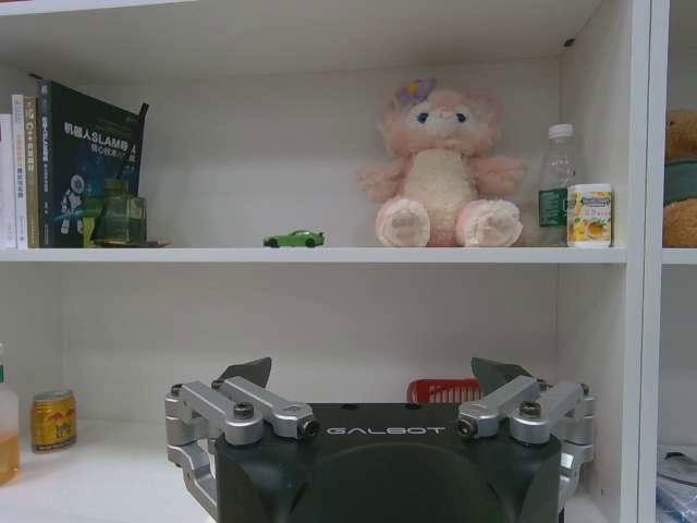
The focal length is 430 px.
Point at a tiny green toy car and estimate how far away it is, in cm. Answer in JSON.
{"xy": [294, 239], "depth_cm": 56.9}
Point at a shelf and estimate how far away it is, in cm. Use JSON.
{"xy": [327, 255], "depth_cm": 54.4}
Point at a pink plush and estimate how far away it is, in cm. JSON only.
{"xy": [441, 163], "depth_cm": 62.7}
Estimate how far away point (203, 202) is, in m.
0.816
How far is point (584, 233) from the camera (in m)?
0.532
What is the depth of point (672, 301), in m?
0.713
